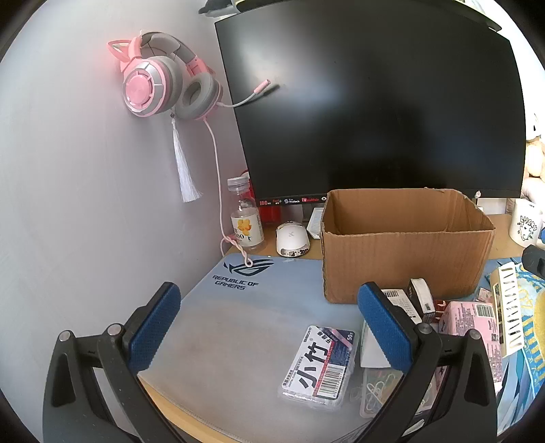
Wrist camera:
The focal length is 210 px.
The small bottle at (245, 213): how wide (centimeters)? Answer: Maybe 5.3 centimeters.
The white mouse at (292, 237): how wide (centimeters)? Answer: Maybe 5.9 centimeters.
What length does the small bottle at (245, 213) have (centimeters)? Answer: It's about 14.7 centimeters long.
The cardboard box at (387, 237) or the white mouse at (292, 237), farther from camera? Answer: Probably the white mouse.
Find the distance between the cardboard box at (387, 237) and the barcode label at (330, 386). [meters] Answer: The distance is about 0.145 meters.
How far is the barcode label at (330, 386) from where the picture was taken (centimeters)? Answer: It's roughly 12.6 centimeters from the lens.
